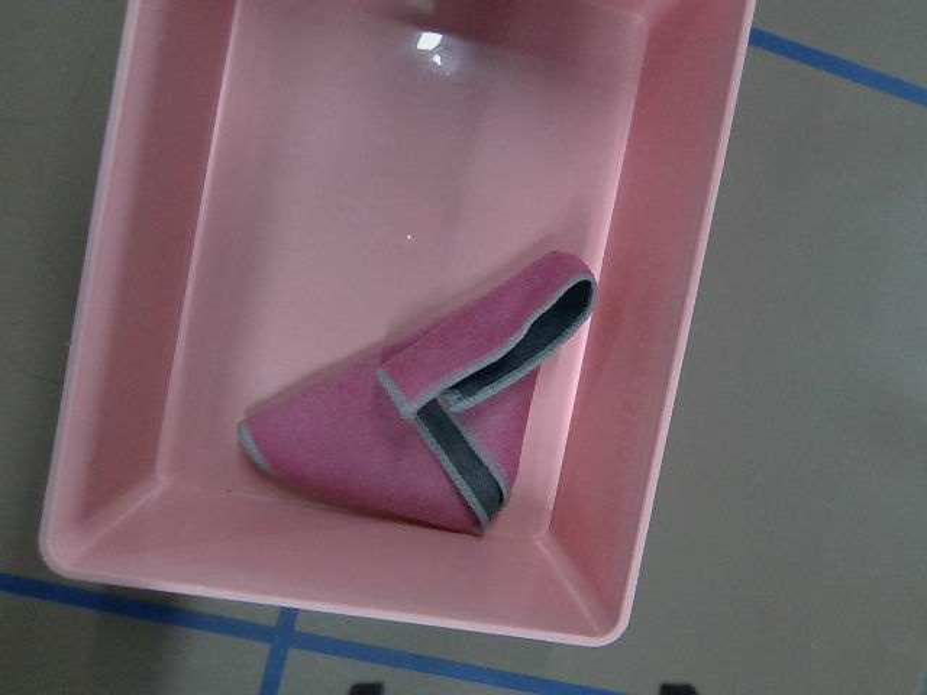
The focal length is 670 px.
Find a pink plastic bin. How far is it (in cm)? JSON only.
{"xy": [329, 170], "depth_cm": 36.2}
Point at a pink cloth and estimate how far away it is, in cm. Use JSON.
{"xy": [410, 435], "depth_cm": 36.1}
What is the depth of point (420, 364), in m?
0.334
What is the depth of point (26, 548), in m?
0.358
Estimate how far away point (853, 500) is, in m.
0.415
